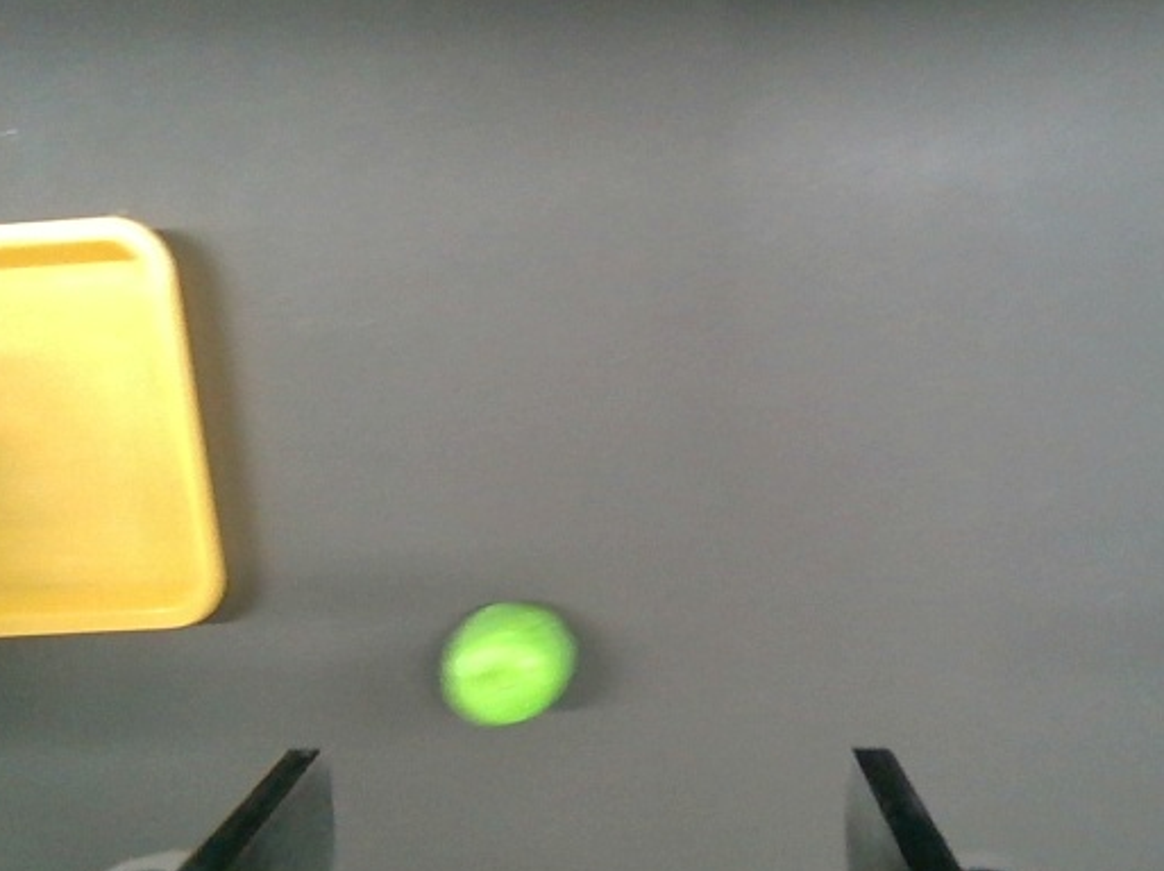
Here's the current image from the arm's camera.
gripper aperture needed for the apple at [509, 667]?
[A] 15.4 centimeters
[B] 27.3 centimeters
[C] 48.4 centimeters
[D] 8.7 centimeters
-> [D] 8.7 centimeters
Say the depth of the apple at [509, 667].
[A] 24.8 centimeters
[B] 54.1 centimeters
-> [B] 54.1 centimeters
